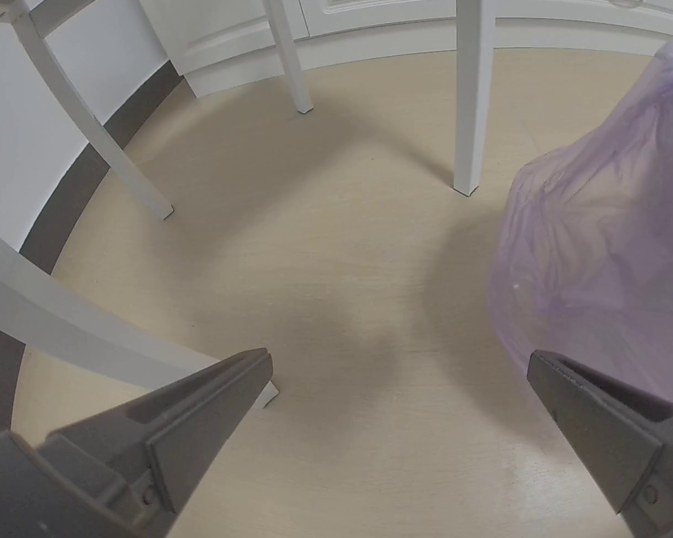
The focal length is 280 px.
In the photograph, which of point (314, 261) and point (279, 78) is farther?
point (279, 78)

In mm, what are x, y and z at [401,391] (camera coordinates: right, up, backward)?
(55, -113, -252)

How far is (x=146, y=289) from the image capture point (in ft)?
1.345

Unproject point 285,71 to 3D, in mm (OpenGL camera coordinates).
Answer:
(-107, 349, -442)

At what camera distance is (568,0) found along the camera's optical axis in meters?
0.312

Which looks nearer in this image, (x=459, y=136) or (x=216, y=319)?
(x=459, y=136)

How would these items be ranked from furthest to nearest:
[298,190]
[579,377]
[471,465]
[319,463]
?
[298,190] → [319,463] → [471,465] → [579,377]

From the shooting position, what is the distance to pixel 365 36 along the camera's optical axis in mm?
524

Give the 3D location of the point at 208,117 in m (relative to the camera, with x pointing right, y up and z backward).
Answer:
(-0.334, 0.358, -0.631)

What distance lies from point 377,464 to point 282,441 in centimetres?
9.1

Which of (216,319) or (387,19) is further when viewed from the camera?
(387,19)

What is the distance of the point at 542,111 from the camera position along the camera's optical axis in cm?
35.3

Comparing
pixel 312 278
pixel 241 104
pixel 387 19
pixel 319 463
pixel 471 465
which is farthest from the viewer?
pixel 241 104

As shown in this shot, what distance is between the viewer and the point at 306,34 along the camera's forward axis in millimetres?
528

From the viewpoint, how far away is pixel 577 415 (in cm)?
5.8

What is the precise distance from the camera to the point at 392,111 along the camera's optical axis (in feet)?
1.469

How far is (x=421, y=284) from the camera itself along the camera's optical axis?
291mm

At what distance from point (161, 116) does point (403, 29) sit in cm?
74.6

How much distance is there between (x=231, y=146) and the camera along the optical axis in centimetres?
52.8

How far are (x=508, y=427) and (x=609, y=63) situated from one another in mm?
815

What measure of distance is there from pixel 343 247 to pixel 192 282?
0.218 m

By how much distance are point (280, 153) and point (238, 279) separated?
0.236 meters

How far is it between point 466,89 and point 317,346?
0.290 metres
